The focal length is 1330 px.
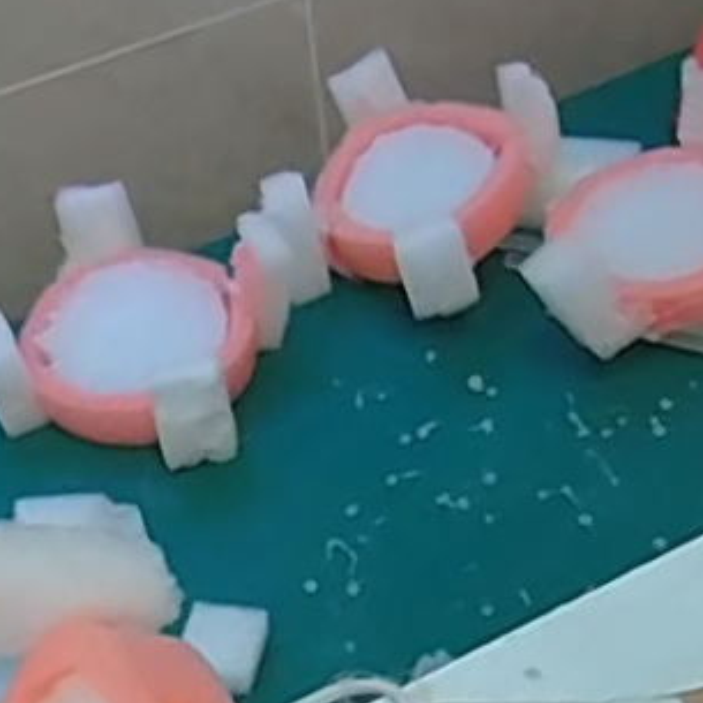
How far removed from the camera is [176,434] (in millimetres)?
535

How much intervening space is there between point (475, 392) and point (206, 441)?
0.390 ft

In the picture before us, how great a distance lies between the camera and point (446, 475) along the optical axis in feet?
1.768

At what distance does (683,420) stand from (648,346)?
0.042m

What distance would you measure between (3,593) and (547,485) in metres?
0.274

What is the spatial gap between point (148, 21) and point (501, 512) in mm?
360

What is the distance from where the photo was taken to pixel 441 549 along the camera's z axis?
0.512 meters

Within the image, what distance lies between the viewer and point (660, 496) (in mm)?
524

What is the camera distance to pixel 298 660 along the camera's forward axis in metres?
0.476

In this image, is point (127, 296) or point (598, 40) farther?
point (598, 40)

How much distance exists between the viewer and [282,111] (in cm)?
79.6

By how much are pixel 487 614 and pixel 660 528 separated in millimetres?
78

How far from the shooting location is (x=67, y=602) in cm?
31.2

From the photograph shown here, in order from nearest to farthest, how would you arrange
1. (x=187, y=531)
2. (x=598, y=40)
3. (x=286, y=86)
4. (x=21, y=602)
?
(x=21, y=602) < (x=187, y=531) < (x=286, y=86) < (x=598, y=40)

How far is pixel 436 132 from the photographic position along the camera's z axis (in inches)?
25.17

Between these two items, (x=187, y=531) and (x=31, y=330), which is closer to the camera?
(x=187, y=531)

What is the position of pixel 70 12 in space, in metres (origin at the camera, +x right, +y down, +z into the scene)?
(-0.147, -0.176, 0.701)

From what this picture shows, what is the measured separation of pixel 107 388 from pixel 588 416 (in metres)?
0.206

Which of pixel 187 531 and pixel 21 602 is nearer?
pixel 21 602

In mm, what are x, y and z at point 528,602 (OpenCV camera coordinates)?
(66, 94, 491)

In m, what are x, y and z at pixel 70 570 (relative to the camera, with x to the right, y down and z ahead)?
(-0.067, 0.052, 0.313)

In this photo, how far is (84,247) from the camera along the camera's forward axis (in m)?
0.621

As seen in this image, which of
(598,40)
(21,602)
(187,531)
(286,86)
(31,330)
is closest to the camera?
(21,602)
